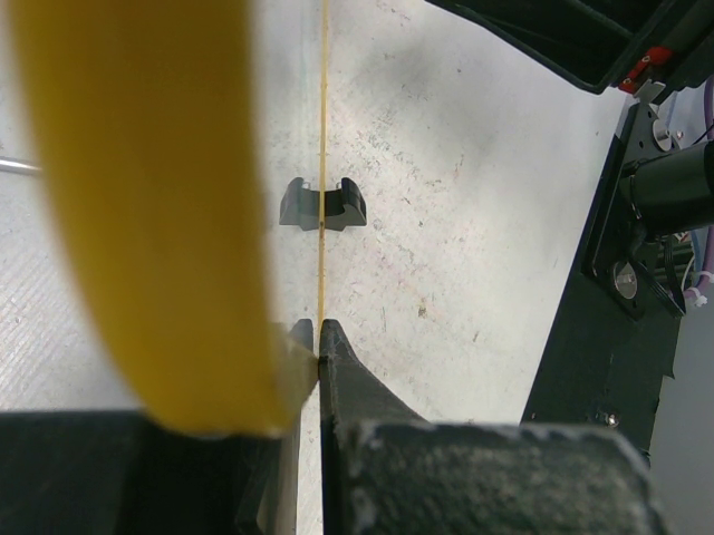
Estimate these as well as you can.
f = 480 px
At what distance from the camera does the point at 589,354 appear?
Answer: The depth is 13.6 inches.
What depth would a depth sensor at the camera report for the point at 367,227?
Answer: Looks like 10.3 inches.
I'd like to know which is nearer the camera: the point at 705,70 or the point at 697,180.
Answer: The point at 705,70, I think.
How far from the camera would you say the point at 539,169 is?
Answer: Somewhere near 13.9 inches.
From this vantage point, how far off is the point at 511,128?
Answer: The depth is 13.5 inches.
What is the depth value of the point at 301,98?
Answer: That's 9.9 inches.
